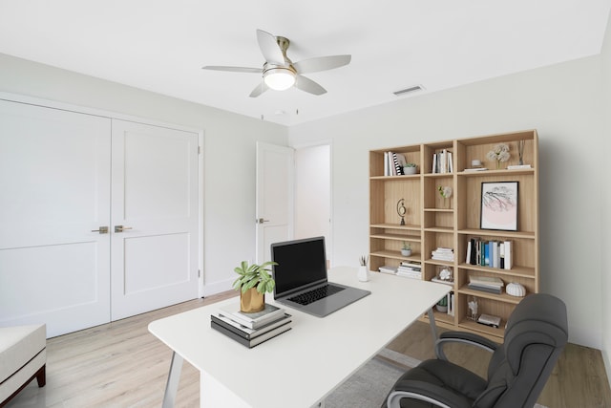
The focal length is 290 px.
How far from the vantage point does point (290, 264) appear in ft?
5.58

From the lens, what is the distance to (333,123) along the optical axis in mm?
4254

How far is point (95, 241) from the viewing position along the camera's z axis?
9.57 feet

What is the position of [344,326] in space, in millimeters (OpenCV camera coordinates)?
(178, 564, 1340)

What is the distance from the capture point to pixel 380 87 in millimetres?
3191

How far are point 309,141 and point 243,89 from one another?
1.55 meters

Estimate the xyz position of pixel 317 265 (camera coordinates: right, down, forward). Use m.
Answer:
(0.08, 0.39, 1.88)

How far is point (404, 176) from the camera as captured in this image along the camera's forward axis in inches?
127

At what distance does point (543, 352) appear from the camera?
0.88 metres

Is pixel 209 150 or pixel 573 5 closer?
pixel 573 5

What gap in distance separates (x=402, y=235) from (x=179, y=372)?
2.77m

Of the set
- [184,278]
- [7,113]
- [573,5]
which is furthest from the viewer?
[184,278]

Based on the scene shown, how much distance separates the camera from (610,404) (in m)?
1.81

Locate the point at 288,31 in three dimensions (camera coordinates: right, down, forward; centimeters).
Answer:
(-12, -125, 210)

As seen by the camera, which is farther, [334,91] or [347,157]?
[347,157]

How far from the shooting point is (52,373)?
2166 mm

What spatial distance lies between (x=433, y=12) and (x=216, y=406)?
8.21ft

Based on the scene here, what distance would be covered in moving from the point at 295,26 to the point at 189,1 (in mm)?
693

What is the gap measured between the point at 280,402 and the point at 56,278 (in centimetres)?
292

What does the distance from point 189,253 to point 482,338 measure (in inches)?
127

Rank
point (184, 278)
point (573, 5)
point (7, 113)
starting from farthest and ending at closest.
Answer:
point (184, 278) > point (7, 113) > point (573, 5)

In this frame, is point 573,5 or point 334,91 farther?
point 334,91

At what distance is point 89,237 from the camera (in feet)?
9.44
